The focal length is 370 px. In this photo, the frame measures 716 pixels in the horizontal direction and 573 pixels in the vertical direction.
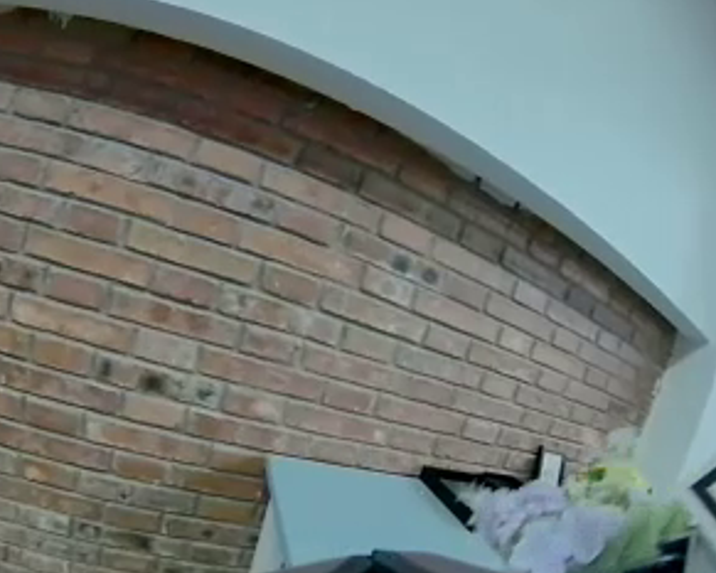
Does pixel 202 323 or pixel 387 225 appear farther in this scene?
pixel 387 225

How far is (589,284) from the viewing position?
0.951 m

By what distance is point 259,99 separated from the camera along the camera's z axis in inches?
26.50

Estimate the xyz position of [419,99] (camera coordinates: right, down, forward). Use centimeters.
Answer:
(10.2, -32.4, 62.8)

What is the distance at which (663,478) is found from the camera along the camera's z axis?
95.1 centimetres

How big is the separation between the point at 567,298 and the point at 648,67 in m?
0.705

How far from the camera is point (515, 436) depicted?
34.87 inches

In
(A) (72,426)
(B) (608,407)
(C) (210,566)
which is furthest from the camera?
(B) (608,407)

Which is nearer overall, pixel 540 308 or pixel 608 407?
pixel 540 308

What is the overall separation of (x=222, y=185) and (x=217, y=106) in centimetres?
14.7

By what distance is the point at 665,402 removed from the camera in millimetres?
1075

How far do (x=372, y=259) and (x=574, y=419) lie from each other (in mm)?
784

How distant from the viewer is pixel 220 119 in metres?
0.652

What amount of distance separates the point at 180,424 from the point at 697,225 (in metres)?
1.496

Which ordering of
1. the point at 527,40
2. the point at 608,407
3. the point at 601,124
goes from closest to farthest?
1. the point at 527,40
2. the point at 601,124
3. the point at 608,407

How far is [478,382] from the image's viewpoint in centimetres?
83.9

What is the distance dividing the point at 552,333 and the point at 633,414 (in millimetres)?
571

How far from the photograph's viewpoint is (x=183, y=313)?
2.084 feet

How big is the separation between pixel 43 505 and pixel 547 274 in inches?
49.59

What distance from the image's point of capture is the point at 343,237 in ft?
2.388

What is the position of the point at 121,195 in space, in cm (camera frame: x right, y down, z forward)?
(-40.6, -17.2, 60.1)

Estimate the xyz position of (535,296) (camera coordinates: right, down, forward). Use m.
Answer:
(0.442, 0.013, 0.887)

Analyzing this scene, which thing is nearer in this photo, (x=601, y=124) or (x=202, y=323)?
(x=202, y=323)
